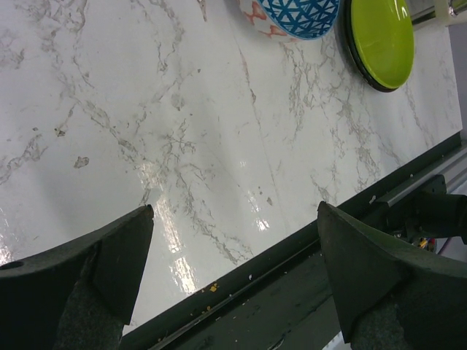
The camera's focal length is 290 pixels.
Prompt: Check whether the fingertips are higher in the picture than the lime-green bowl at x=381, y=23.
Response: no

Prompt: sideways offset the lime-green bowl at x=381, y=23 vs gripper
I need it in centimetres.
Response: 20.7 cm to the right

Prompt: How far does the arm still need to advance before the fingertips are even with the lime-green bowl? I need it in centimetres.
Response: 34.1 cm

